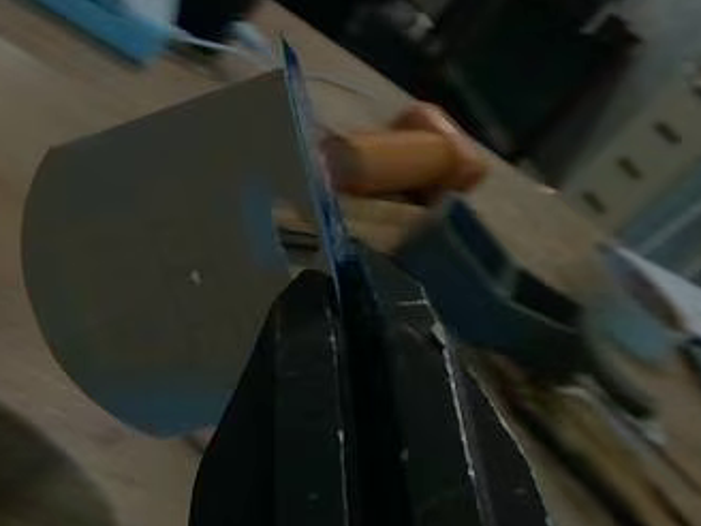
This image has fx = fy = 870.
Give me the range from the camera to the surface at <41, 120>. Reply in plain English.
Answer: Estimated at 12.6 inches.
What's the z-distance of the surface at <424, 398> from the camera? Reply in plain English.
Answer: That's 3.1 inches.
The surface at <424, 398> to the surface at <336, 484>, how far? Reply in plain English.
Answer: 0.5 inches
If you stretched a string from the surface at <182, 251> straight to the surface at <103, 73>, how long would it be? Reply in plain English.
Answer: roughly 10.4 inches
Looking at this photo, what's the depth of the surface at <336, 484>? Reply in plain English.
Answer: Roughly 2.8 inches from the viewpoint.
